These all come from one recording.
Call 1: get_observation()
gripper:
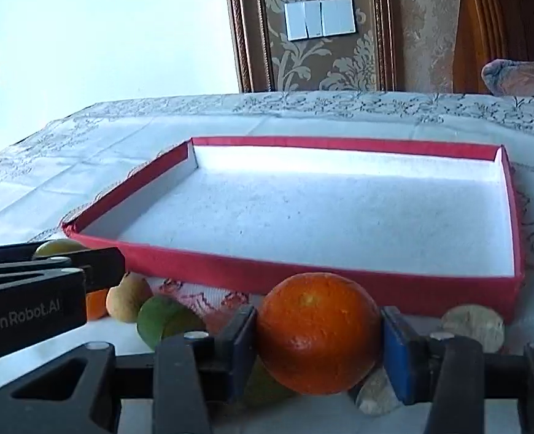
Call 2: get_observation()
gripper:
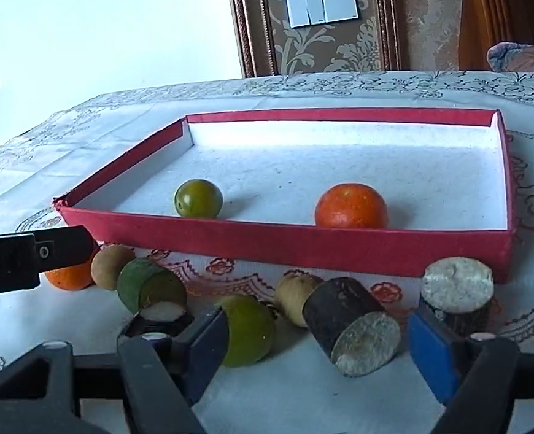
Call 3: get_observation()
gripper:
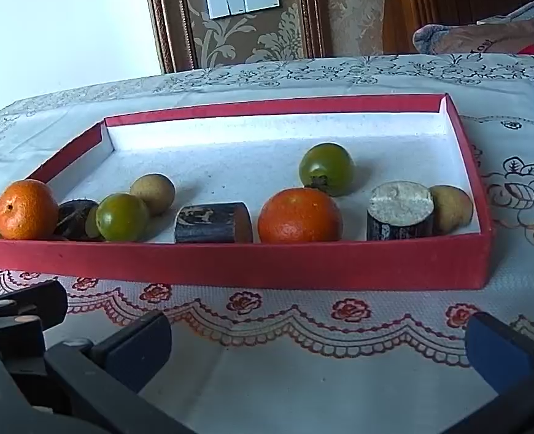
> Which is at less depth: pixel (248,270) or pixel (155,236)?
pixel (248,270)
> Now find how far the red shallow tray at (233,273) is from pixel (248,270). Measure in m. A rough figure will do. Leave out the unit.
0.01
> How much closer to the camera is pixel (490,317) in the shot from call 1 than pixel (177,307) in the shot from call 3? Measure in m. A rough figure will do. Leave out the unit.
0.03
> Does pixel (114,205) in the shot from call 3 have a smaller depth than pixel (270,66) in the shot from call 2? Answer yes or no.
Yes
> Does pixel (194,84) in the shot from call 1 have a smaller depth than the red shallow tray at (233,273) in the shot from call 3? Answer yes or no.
No
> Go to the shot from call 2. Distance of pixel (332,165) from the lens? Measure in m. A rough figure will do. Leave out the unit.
0.38
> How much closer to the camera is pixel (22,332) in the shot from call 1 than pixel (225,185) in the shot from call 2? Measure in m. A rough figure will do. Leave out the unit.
0.27
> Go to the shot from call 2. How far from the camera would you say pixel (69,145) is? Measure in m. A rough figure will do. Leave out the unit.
0.61
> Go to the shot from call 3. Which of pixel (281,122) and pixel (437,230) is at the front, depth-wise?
pixel (437,230)
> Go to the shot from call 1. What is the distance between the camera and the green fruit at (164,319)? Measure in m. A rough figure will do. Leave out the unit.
0.24
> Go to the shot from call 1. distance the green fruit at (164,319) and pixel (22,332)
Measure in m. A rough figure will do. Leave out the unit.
0.13
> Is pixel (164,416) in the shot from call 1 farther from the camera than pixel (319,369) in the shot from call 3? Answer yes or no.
No
